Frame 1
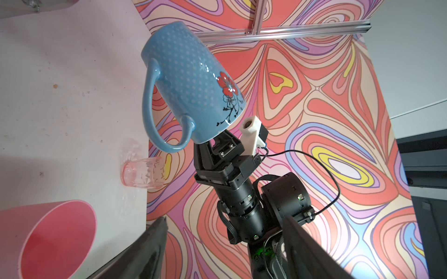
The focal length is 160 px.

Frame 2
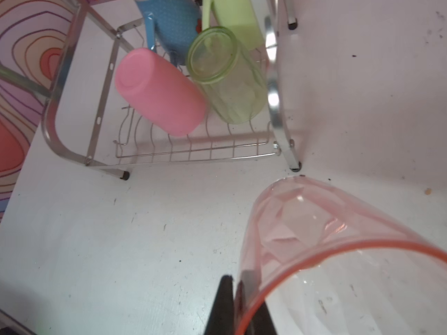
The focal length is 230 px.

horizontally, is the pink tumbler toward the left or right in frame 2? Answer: left
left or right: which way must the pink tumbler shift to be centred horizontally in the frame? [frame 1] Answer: right
